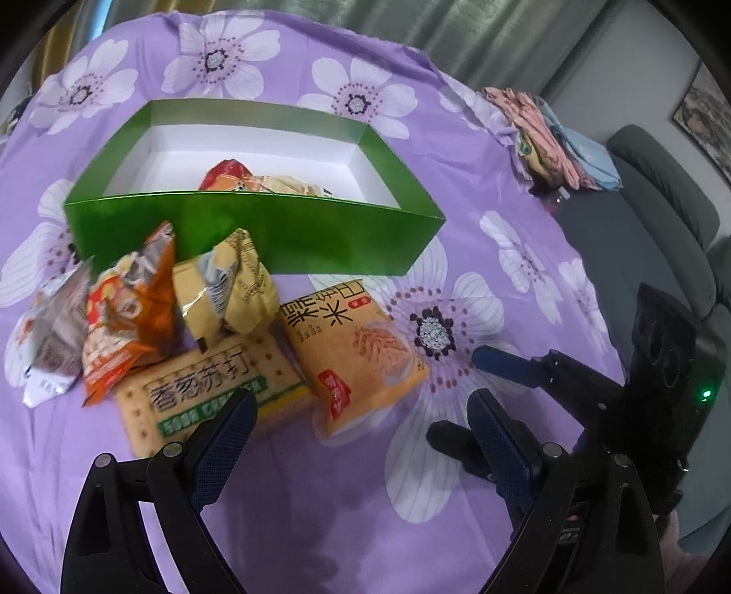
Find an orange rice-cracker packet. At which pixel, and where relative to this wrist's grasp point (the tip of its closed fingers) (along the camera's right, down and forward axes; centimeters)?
(360, 347), offset (-0.1, -1.5, 2.7)

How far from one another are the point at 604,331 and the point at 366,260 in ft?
2.34

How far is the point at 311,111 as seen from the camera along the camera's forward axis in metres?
0.26

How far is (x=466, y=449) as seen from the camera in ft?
0.37

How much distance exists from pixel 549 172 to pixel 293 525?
2.933ft

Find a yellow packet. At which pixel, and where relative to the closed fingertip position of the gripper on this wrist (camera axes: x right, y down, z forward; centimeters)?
[233,283], offset (-6.4, -4.9, -0.2)

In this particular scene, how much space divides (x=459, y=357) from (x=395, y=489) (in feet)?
0.40

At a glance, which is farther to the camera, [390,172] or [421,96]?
[421,96]

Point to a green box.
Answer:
(256, 236)

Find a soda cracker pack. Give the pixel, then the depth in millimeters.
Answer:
(206, 389), 121 millimeters

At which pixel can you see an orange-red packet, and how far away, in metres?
[133,310], 0.105 metres

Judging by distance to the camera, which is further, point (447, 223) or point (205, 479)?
point (447, 223)

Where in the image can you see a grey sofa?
(663, 205)

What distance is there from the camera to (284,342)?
158 millimetres

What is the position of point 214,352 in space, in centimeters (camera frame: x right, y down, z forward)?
(-7.9, 2.1, 13.4)

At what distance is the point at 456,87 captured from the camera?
44.7cm

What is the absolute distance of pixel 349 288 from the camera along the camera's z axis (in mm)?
182

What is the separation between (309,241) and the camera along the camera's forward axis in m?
0.18

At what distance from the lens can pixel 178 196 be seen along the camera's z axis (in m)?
0.12

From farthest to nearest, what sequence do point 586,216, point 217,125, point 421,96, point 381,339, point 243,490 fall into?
point 586,216 > point 421,96 > point 217,125 > point 381,339 > point 243,490

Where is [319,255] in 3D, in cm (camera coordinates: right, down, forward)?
(-3.1, -4.1, 19.8)

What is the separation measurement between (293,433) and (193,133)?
318mm

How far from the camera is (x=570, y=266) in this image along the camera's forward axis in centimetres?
56.9
